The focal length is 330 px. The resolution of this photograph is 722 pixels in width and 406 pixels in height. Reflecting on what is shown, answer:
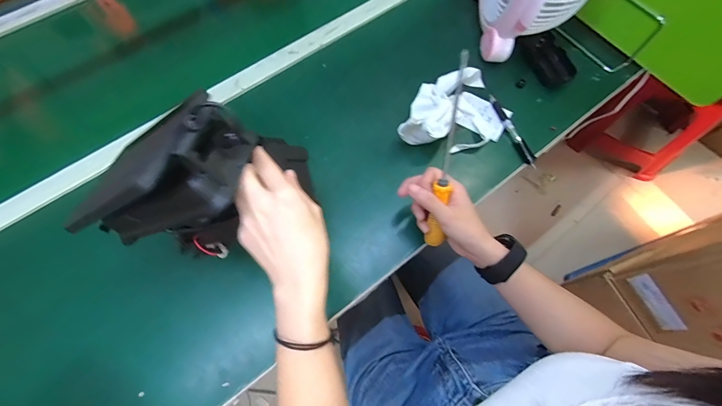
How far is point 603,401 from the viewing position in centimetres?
23.5

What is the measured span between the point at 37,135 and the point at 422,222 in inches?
39.79

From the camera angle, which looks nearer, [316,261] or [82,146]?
[316,261]

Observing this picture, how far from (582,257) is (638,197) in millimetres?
276

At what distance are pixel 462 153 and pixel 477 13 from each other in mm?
301

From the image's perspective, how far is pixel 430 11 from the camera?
2.020 feet

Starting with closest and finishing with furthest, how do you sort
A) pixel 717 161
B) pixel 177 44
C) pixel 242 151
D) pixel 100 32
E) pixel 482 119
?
pixel 242 151, pixel 482 119, pixel 100 32, pixel 177 44, pixel 717 161

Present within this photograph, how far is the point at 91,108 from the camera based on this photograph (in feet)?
2.89

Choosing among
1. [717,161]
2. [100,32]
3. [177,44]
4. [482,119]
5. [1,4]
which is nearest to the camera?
[482,119]

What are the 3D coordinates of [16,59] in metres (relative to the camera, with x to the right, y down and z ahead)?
(-0.791, -0.330, 0.750)

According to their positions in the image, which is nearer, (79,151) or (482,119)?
(482,119)

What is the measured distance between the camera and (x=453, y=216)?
0.39 m

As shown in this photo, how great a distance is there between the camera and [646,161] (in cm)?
110.5

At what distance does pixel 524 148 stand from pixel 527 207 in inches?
31.13

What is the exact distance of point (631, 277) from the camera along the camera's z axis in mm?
645

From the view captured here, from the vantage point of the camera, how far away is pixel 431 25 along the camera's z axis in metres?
0.62

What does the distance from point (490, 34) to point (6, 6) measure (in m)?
0.98

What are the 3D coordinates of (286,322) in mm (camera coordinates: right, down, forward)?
(-70, 112, 304)

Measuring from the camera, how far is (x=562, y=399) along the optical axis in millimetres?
251

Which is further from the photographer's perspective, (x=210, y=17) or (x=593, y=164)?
(x=593, y=164)

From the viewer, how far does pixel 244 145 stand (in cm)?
30.6

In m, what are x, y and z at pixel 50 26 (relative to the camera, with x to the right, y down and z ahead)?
(-0.720, -0.409, 0.758)
